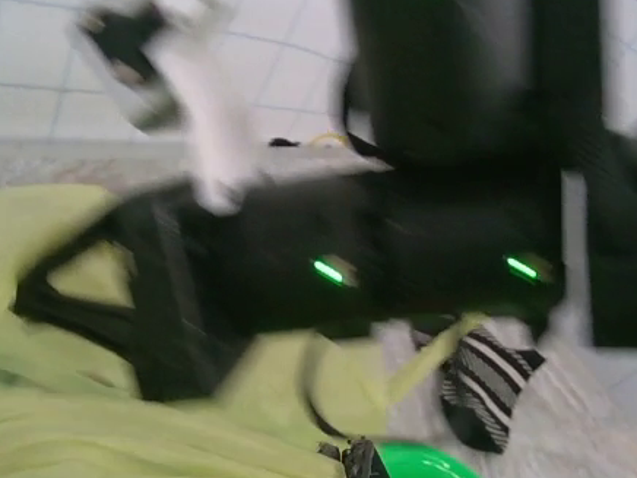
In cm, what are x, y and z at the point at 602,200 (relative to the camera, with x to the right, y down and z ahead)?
(7.3, -1.0, 14.5)

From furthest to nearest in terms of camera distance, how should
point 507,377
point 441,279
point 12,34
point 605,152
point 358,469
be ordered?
1. point 507,377
2. point 12,34
3. point 441,279
4. point 605,152
5. point 358,469

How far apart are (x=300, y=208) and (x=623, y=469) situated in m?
0.544

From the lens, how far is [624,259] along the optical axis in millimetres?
139

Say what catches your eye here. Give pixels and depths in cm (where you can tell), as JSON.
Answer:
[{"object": "black-and-white striped cloth", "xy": [485, 386], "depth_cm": 52.2}, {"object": "bag", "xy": [18, 408]}]

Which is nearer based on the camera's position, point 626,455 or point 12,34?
point 12,34

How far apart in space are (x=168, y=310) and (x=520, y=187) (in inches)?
4.22

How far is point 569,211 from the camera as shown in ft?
0.510

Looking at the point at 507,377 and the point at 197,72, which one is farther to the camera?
the point at 507,377

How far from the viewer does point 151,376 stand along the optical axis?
175 mm

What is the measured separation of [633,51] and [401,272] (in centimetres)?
65.3

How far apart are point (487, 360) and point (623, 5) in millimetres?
459

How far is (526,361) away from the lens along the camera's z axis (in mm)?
562

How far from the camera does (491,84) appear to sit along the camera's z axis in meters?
0.144

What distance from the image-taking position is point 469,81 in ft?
0.470

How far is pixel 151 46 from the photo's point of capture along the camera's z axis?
18.0cm

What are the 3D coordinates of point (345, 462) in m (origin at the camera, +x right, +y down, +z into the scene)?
(0.004, 0.033, 0.082)

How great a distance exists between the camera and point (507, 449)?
49.8 cm
